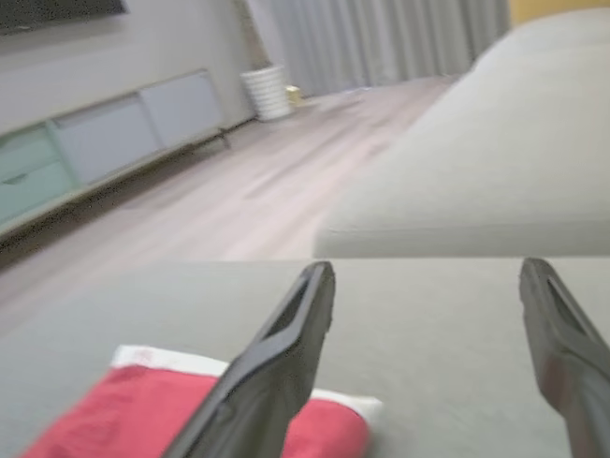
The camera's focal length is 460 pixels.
Seen from the camera, point (190, 8) lies at a depth of 3.41 m.
The z-distance from the camera to point (183, 240) is 1.84 m.
As the crow flies, point (460, 261) to point (274, 345) is 0.34 m.
The depth of point (225, 197) is 2.19 m.
